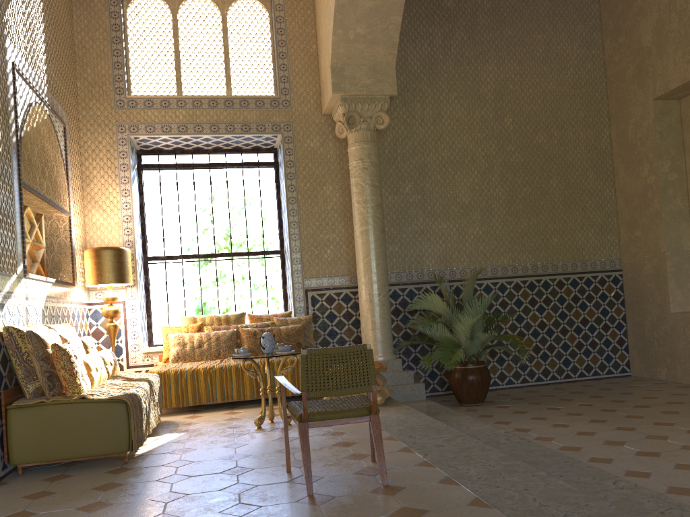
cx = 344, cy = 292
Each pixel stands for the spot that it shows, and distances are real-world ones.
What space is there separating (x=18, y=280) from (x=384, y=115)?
6.72 meters

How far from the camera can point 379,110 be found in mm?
10905

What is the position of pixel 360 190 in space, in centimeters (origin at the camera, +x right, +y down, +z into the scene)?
(28, -185, 1091)

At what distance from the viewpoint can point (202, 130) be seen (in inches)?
443

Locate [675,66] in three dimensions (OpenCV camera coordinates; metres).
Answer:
(6.12, -4.17, 11.05)

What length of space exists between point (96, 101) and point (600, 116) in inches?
405

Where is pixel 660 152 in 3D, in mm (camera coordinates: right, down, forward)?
(6173, -2727, 11666)

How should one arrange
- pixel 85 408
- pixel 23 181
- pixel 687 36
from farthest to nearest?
pixel 687 36
pixel 23 181
pixel 85 408

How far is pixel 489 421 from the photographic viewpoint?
9.14 metres

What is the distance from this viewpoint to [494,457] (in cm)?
572

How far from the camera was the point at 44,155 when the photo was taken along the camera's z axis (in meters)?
8.45

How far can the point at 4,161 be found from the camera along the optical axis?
6.88 metres

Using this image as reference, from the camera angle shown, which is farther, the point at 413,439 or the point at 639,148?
the point at 639,148

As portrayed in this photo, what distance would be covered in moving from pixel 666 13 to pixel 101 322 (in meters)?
11.9

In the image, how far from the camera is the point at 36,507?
5132 mm

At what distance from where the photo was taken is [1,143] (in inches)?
267

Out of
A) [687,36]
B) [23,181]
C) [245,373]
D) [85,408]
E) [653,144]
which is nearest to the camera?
[85,408]

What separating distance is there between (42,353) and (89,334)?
435cm

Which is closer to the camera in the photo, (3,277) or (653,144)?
(3,277)

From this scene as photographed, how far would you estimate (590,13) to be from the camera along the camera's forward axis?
512 inches

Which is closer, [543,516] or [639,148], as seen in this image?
[543,516]

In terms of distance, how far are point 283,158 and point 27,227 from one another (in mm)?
4797

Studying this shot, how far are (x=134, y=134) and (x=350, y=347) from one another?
7.86 metres
